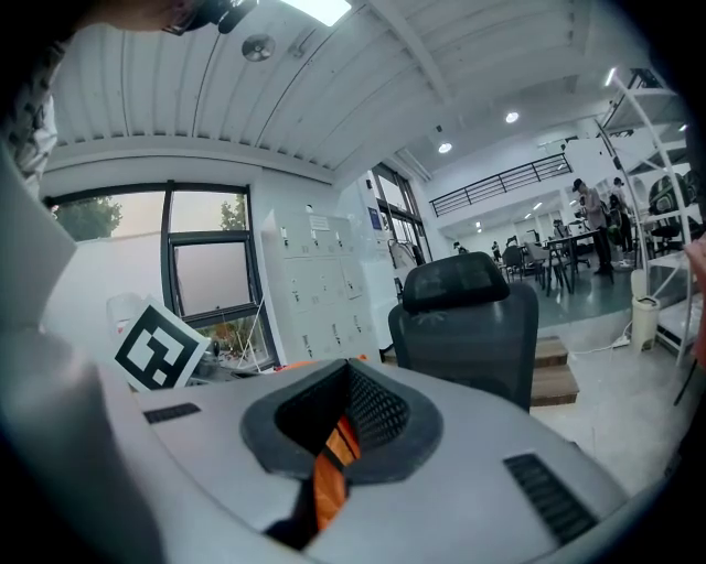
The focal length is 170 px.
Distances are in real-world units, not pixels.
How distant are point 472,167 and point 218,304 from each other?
7277 mm

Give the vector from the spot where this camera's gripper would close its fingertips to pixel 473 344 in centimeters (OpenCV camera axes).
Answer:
(39.2, 15.3, 33.3)

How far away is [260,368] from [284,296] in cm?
100.3

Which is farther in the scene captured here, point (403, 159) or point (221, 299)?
point (403, 159)

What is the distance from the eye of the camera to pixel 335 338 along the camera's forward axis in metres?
1.429

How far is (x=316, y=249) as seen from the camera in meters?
1.475

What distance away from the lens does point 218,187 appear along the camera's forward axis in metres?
1.526

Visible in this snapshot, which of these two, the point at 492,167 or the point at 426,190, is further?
the point at 426,190

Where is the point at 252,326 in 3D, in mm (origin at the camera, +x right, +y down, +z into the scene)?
(-1116, 529, 1664)

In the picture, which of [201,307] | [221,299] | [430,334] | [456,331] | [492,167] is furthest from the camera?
[492,167]

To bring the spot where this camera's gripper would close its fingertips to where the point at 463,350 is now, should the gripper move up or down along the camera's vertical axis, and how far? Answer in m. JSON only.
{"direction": "down", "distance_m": 0.178}

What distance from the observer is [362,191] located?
299.0 cm

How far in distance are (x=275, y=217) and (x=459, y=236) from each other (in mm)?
6380

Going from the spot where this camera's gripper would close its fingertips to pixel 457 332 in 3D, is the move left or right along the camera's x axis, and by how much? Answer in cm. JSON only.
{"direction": "right", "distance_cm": 35.5}

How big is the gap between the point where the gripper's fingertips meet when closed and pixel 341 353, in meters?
1.470

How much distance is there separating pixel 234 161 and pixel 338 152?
4.397 feet

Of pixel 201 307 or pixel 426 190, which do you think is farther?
pixel 426 190

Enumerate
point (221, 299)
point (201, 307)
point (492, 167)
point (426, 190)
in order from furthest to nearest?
1. point (426, 190)
2. point (492, 167)
3. point (221, 299)
4. point (201, 307)

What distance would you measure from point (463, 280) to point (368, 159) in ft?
7.084

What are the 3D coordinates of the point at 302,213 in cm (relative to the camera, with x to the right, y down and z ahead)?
(-45.4, -61.1, 144.5)

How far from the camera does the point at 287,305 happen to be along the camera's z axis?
1254mm

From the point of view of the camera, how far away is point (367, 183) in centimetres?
319.5

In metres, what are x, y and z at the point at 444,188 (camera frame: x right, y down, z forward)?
(3.240, -3.196, 5.027)

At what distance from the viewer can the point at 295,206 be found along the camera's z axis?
1.921 m

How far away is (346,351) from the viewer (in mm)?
1481

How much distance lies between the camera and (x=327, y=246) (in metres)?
1.568

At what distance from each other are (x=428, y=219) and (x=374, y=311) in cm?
505.4
